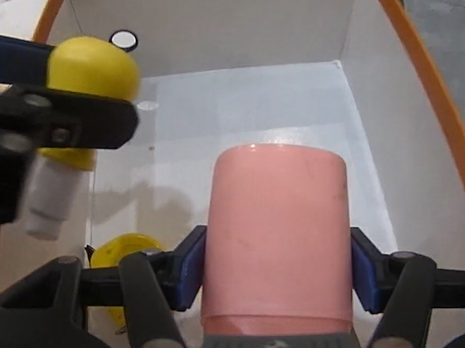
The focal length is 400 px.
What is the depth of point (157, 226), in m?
0.253
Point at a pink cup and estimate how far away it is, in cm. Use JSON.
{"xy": [277, 230], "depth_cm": 10.9}
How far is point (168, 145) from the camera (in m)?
0.287
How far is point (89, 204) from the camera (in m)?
0.256
